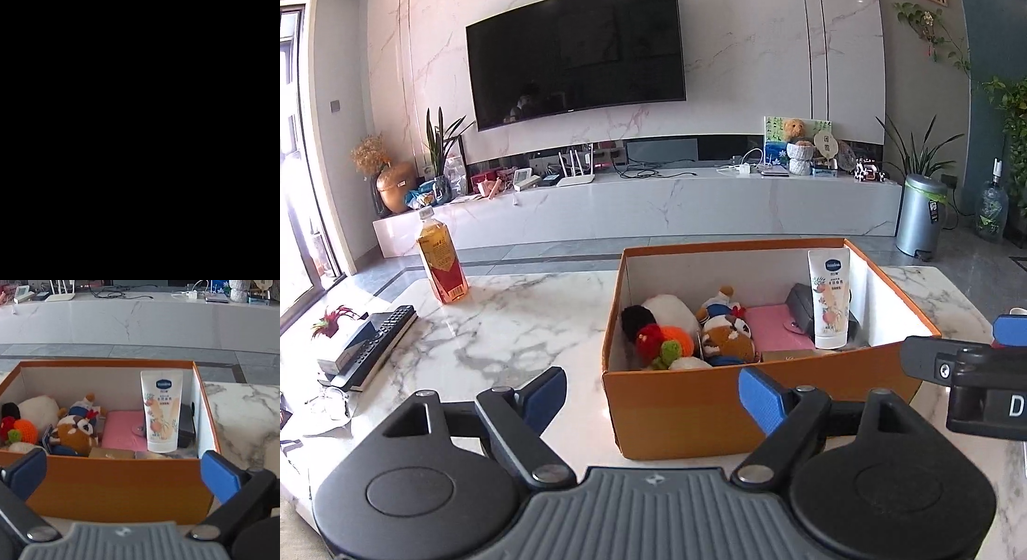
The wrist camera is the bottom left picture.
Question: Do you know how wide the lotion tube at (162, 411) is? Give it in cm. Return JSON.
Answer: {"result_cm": 4.9}

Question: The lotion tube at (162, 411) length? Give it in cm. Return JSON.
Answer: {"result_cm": 11.5}

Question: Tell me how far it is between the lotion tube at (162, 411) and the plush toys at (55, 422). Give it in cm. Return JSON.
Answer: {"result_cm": 15.9}

